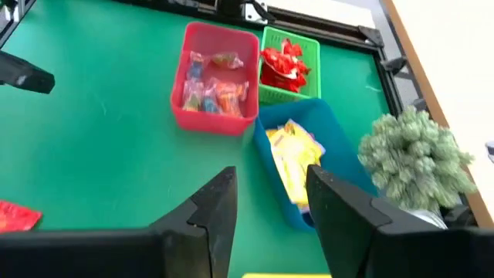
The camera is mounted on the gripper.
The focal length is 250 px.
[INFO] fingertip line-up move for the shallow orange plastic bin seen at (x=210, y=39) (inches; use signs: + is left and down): 3.0, -2.5
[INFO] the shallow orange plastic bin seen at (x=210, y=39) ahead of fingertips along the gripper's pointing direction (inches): 15.3
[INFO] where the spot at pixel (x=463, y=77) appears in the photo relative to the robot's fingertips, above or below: above
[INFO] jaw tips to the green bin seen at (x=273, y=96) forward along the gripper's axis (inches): 13.0
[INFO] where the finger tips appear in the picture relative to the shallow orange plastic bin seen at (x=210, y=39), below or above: below
